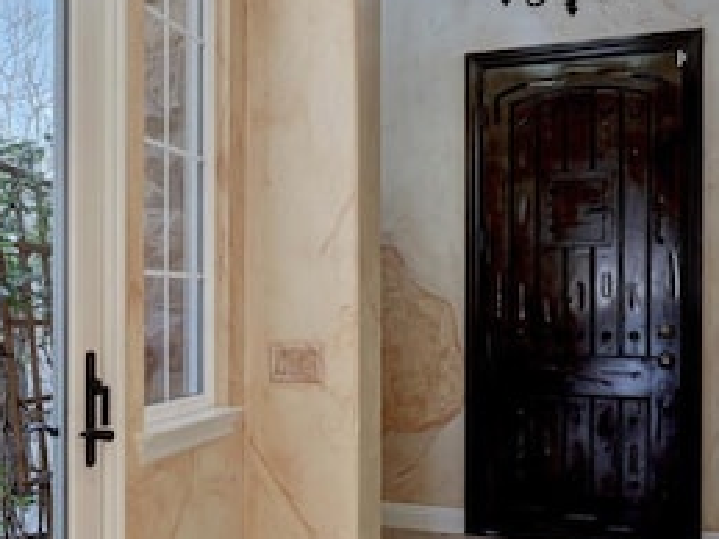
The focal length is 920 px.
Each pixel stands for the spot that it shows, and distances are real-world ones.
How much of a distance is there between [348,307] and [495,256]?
97.4 inches

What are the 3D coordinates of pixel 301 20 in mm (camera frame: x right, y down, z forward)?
(-197, -770, 2931)

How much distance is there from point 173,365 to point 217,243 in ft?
1.40

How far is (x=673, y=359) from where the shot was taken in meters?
5.03

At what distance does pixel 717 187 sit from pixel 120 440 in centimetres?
377

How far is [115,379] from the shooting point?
2072mm

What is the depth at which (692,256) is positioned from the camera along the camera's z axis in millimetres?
5006

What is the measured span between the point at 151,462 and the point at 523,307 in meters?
3.23

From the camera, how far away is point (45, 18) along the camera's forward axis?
194 cm

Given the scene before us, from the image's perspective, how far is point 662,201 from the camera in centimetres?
504

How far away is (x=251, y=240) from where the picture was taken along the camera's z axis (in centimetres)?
296

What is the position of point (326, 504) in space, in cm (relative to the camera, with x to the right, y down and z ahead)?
(-11, 73, 287)

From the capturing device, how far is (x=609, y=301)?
16.7 ft

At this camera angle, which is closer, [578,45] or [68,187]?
[68,187]

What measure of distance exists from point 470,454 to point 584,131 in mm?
1785

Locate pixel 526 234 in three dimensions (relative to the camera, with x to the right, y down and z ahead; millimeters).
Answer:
(825, -175, 5190)

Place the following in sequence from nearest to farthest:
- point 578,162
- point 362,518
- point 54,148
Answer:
point 54,148, point 362,518, point 578,162

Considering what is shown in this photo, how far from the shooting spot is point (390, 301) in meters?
5.42

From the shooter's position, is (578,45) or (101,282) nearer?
(101,282)

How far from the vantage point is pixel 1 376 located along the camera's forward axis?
5.97 ft

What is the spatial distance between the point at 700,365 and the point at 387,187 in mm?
1823

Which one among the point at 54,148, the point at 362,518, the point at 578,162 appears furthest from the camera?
the point at 578,162

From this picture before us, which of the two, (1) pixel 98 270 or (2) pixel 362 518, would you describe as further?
(2) pixel 362 518
